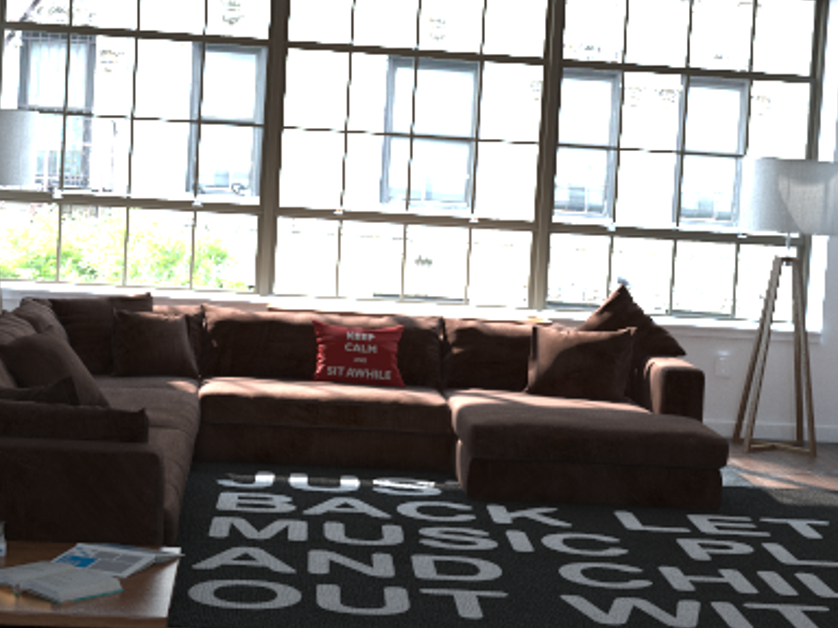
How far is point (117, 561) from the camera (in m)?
5.564
